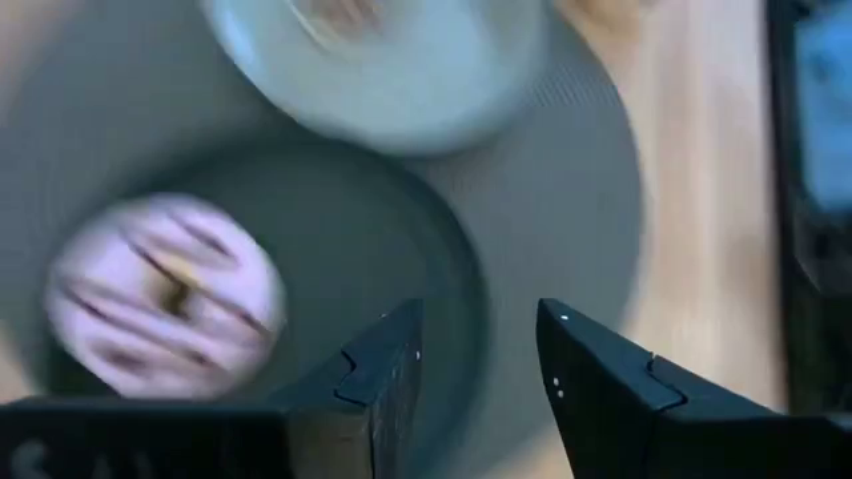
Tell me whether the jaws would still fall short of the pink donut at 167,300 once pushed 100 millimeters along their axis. No.
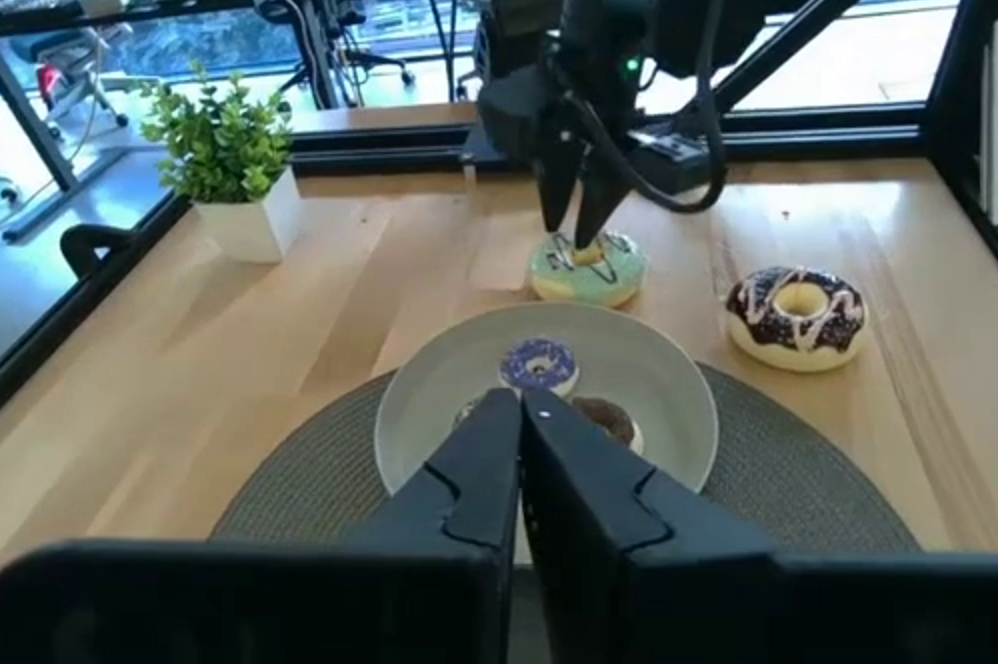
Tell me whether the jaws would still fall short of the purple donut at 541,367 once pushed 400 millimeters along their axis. No.
